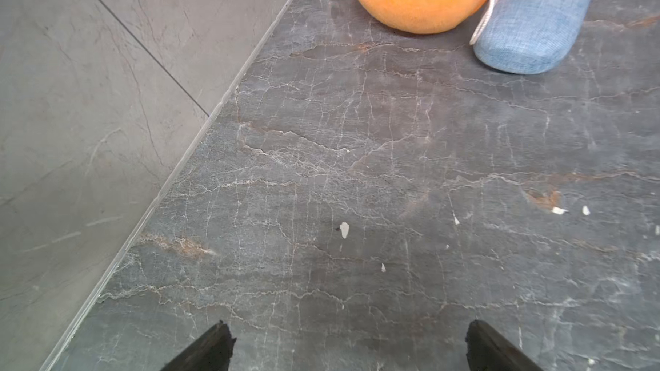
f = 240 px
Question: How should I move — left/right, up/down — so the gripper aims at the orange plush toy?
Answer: 5.0 centimeters to the right, then 12.1 centimeters up

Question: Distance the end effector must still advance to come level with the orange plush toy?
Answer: Approx. 14.8 centimeters

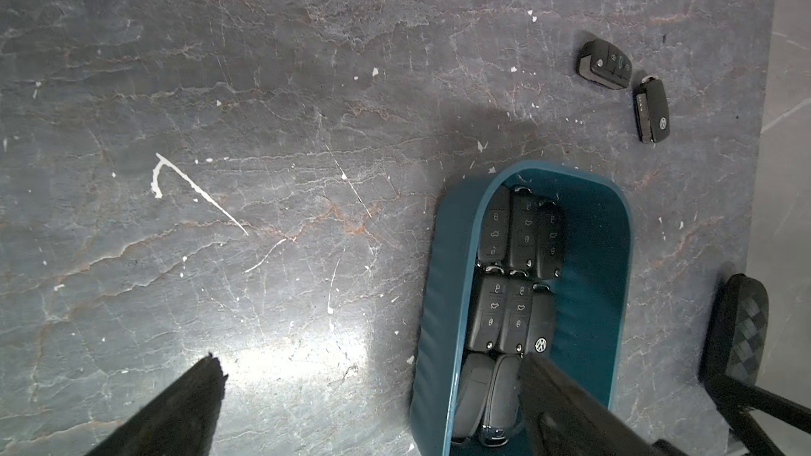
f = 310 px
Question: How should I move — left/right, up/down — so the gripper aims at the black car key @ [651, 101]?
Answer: 30.5 centimeters to the right, then 3.0 centimeters up

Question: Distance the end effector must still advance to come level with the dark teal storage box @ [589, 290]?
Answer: Approx. 15.0 centimeters

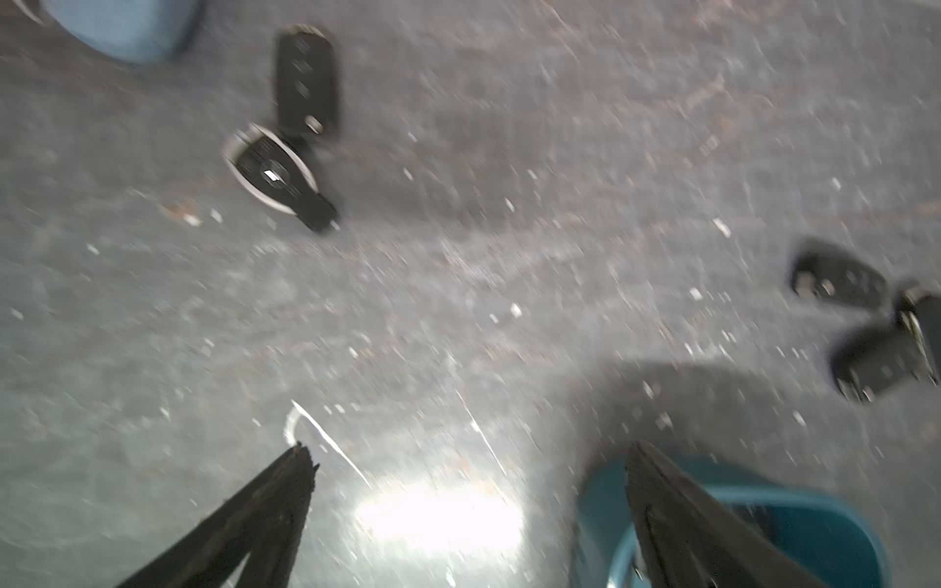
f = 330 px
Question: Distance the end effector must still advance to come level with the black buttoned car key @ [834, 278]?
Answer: Approx. 14.9 centimeters

